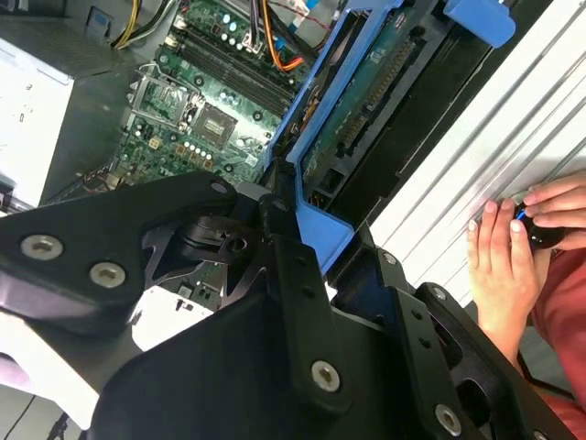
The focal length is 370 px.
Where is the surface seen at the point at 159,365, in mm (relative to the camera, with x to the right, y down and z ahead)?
(-22, 24, 60)

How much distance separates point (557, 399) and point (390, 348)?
2.684 ft

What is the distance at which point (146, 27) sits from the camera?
37.2cm

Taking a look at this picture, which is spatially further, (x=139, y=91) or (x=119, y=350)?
(x=139, y=91)

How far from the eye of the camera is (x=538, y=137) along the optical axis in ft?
1.434

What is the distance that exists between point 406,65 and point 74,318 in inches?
4.52

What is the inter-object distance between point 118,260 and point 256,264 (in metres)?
0.036

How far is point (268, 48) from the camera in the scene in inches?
13.60

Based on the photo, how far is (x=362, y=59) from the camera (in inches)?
5.24

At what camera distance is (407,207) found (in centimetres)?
48.8

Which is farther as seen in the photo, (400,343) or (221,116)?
(221,116)

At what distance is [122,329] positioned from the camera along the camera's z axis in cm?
6.7

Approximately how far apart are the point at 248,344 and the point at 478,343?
0.221ft

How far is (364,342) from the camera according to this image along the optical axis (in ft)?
0.275

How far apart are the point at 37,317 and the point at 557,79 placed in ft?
1.698

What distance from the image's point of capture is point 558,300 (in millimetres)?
667

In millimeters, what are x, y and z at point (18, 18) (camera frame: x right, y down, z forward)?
(-231, -169, 305)

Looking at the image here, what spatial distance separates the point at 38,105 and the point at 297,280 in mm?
303

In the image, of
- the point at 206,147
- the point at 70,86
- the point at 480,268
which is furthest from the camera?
the point at 480,268

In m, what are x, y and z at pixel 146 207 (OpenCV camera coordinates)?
(-0.035, -0.003, 0.087)

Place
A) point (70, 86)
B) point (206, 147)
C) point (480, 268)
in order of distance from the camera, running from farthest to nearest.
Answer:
point (480, 268) → point (206, 147) → point (70, 86)

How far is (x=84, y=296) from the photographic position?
6.1 cm

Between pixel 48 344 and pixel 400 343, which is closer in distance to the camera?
pixel 48 344
